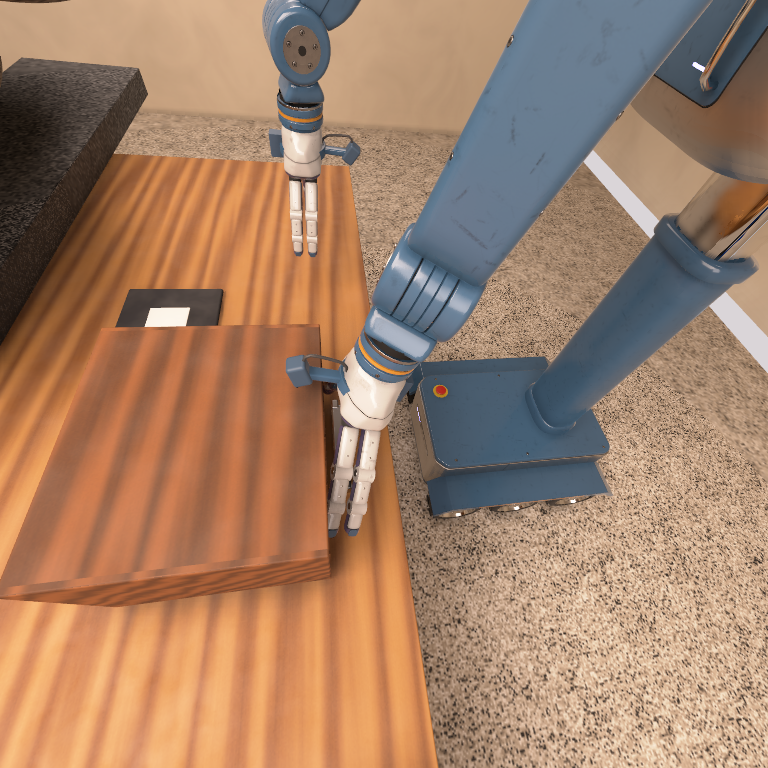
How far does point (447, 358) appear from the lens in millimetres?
1567

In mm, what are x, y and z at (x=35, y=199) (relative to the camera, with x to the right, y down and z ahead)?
(-604, -320, 617)

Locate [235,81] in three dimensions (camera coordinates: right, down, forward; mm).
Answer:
(-1014, -2066, 2431)

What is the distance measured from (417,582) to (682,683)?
0.783 meters

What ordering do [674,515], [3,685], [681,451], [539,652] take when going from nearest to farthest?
[3,685] < [539,652] < [674,515] < [681,451]

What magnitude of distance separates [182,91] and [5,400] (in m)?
2.956

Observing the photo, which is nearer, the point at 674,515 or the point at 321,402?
the point at 321,402

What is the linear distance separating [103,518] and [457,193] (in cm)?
33.2

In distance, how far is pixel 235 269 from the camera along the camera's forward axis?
66.3 cm

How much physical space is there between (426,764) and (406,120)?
11.180 ft

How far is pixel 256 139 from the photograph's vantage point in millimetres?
2473

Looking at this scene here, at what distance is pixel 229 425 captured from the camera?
319mm

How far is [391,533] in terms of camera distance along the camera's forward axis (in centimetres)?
43.6

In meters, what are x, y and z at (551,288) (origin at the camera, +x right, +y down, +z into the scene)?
(0.904, -0.515, 1.921)

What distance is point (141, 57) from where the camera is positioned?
2274mm

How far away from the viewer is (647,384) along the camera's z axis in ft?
5.293

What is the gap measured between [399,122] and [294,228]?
2.851 metres

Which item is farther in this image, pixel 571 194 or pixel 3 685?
pixel 571 194

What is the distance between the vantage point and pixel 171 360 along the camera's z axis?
0.350 m

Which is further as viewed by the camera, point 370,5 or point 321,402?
point 370,5

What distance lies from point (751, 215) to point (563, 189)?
2.453 metres

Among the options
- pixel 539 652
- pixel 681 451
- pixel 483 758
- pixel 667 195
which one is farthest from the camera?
pixel 667 195

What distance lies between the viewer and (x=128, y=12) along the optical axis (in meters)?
2.108
